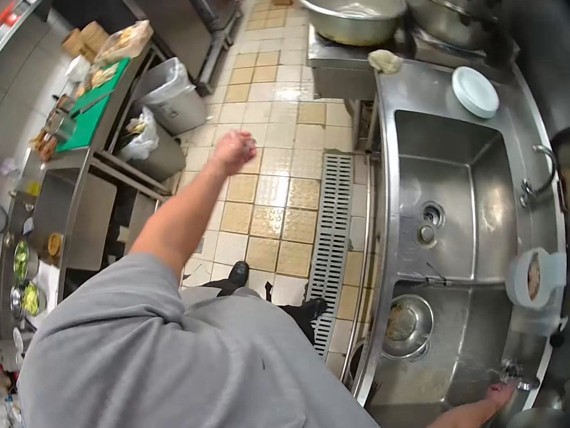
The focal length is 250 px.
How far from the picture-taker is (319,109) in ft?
6.240

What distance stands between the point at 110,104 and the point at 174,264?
129.8cm

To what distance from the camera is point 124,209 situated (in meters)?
1.426

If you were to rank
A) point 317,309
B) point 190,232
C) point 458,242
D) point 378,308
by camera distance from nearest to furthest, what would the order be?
point 190,232 → point 378,308 → point 458,242 → point 317,309

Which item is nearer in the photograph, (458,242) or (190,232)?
(190,232)

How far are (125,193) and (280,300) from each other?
122.2cm

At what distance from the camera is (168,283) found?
25.0 centimetres

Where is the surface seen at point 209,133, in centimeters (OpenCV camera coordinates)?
(-63.2, -69.7, 202.3)

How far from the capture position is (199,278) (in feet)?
5.404

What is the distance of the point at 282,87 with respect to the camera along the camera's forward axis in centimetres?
203.5

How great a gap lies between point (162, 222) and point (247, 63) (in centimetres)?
244.6

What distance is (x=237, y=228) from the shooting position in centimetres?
170.9

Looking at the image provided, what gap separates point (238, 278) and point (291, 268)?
14.21 inches

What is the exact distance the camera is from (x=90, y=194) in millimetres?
1030

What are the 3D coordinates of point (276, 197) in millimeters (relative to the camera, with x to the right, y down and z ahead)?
(-56, -114, 1737)

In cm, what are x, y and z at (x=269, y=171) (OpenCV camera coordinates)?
(-11.0, -29.9, 178.4)

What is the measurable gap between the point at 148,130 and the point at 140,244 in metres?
1.326

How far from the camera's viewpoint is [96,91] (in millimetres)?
1079

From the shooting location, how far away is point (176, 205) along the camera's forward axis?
375 millimetres

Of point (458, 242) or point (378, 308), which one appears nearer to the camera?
point (378, 308)

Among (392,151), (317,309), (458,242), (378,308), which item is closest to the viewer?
(378,308)

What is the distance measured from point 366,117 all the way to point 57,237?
2148mm

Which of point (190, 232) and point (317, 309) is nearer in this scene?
point (190, 232)
